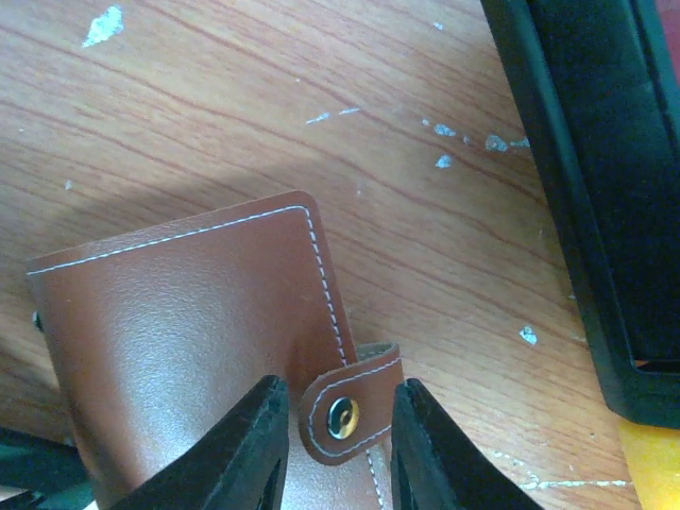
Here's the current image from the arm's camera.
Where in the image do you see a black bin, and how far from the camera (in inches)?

<595, 159>, 4 inches

